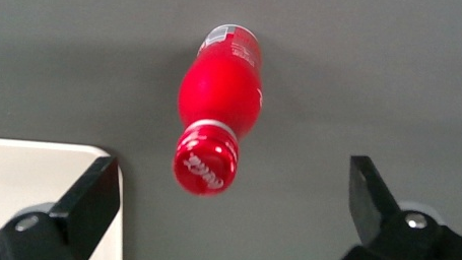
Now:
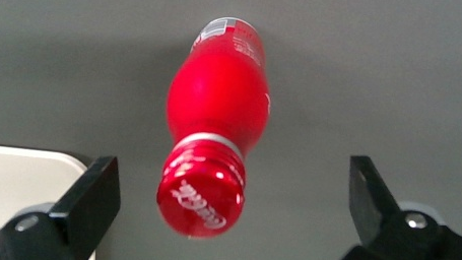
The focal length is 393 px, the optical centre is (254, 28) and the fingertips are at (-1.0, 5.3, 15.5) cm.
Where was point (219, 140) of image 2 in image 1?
[218, 125]
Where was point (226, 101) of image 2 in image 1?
[225, 95]
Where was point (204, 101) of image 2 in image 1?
[207, 95]
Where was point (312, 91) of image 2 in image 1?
[306, 88]
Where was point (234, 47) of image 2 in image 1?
[231, 51]
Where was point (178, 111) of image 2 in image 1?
[187, 103]
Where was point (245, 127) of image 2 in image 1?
[239, 116]
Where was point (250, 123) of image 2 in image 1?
[244, 113]
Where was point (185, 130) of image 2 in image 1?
[192, 117]
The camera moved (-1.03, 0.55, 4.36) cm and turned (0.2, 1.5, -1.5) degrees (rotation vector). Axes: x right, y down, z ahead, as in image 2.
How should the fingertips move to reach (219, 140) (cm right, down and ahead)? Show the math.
In image 1: (218, 125)
Lens distortion: small
Without the rotation = (218, 125) rotated by (-0.2, -1.5, 1.5) degrees = (205, 126)
Disparity in x = 205 - 219 = -14 px
Pixels from centre = 205 - 254 = -49 px
Depth = (focal length · move right - pixels from centre · move ahead) / disparity = (393 · (-1.03) - (-49) · 4.36) / (-14) = (-404.79 - (-213.64)) / (-14) = -191.15 / (-14) = 13.7 cm
Right of the camera = (x - centre x) · depth / focal length = (219 - 254) · 13.7 / 393 = -1.2 cm
Down from the camera = (y - centre y) · depth / focal length = (140 - 28) · 13.7 / 393 = 3.9 cm
Offset = (right, down, depth) - fingertips = (-1.2, 3.9, 13.7) - (-1.0, 5.3, 15.5) = (-0.2, -1.4, -1.8) cm
Between the fingers? maybe
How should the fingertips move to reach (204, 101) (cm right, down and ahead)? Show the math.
In image 1: (207, 95)
Lens distortion: small
Without the rotation = (207, 95) rotated by (-0.2, -1.5, 1.5) degrees = (195, 95)
Disparity in x = 195 - 204 = -9 px, too small to triangulate
Depth ≈ 16.1 cm
Right of the camera = (x - centre x) · depth / focal length = (204 - 254) · 16.1 / 393 = -2.0 cm
Down from the camera = (y - centre y) · depth / focal length = (101 - 28) · 16.1 / 393 = 3.0 cm
Offset = (right, down, depth) - fingertips = (-2.0, 3.0, 16.1) - (-1.0, 5.3, 15.5) = (-1.0, -2.3, 0.6) cm
Between the fingers? no
